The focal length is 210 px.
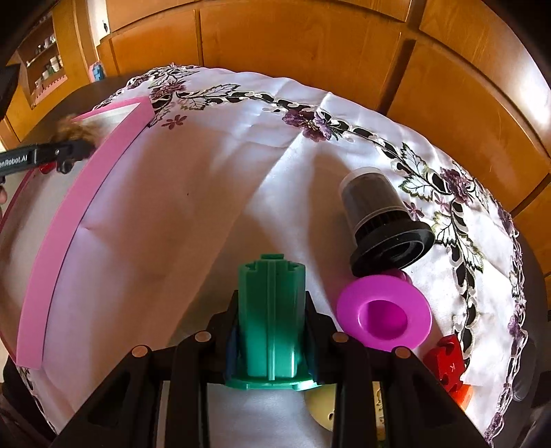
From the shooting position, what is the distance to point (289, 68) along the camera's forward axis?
10.85 inches

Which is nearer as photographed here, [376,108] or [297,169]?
[297,169]

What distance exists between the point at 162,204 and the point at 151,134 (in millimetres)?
102

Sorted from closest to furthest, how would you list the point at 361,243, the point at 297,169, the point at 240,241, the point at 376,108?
the point at 361,243, the point at 240,241, the point at 297,169, the point at 376,108

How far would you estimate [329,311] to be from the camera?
4.73 inches

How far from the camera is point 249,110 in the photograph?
201 mm

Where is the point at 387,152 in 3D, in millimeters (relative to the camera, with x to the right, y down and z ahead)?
(128, -97, 192)

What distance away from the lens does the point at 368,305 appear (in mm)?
104

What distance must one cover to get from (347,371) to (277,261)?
2.01 inches

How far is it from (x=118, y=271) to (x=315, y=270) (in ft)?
0.435

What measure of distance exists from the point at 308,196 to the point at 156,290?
0.408 ft

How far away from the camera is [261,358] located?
80mm

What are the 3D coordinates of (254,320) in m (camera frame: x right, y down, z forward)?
(-0.007, 0.033, 0.083)

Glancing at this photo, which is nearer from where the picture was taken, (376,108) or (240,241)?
(240,241)

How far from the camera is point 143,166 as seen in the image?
0.512 feet

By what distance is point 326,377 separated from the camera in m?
0.065

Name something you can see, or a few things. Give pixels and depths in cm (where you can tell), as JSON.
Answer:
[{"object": "green spool", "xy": [272, 321], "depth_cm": 8.2}, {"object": "tablecloth", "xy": [172, 214], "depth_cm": 13.8}, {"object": "tray", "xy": [69, 207]}, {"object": "black filter cup", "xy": [382, 221], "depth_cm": 10.5}, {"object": "magenta spool", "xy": [384, 317], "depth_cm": 10.0}]

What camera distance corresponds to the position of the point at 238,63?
0.969 ft
